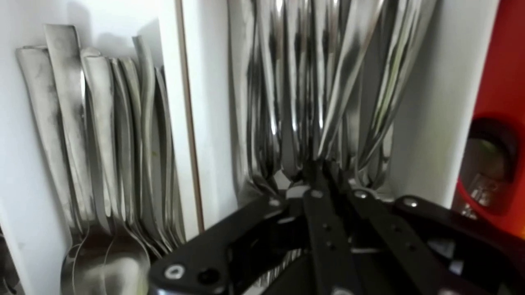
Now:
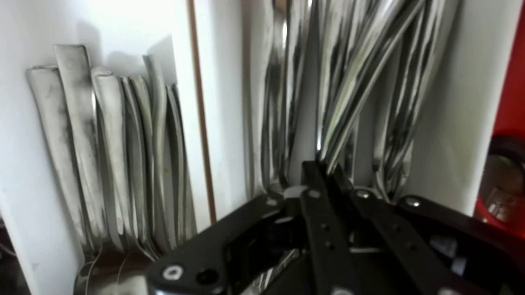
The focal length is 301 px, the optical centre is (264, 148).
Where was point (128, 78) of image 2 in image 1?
[118, 59]
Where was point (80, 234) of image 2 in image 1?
[67, 215]
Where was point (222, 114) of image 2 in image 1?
[207, 93]
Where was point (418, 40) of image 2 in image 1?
[402, 24]
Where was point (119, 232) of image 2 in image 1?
[107, 214]
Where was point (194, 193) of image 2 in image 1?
[178, 172]
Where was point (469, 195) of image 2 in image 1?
[449, 180]
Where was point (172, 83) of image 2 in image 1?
[161, 65]
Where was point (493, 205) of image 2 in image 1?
[475, 190]
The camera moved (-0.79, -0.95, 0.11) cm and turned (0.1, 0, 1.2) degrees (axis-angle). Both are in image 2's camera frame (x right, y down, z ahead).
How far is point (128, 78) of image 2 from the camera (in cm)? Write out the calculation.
Same point in image 1: (118, 59)
Lens distortion: small
Without the rotation = (118, 59) rotated by (-0.1, 0, -1.2) degrees = (116, 63)
Parallax in y = 63 - 78 = -15 px
Pixels from centre = 63 - 148 = -85 px
Depth = (focal length * move down - pixels from centre * move ahead) / parallax = (301 * (-0.95) - (-85) * 0.11) / (-15) = (-285.95 - (-9.35)) / (-15) = -276.6 / (-15) = 18.4 cm
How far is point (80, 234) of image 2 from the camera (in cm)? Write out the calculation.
Same point in image 1: (67, 215)
Lens distortion: small
Without the rotation = (67, 215) rotated by (-0.1, 0, -1.2) degrees = (68, 220)
Parallax in y = 220 - 234 = -14 px
Pixels from centre = 220 - 148 = 72 px
Depth = (focal length * move down - pixels from centre * move ahead) / parallax = (301 * (-0.95) - 72 * 0.11) / (-14) = (-285.95 - 7.92) / (-14) = -293.87 / (-14) = 21.0 cm
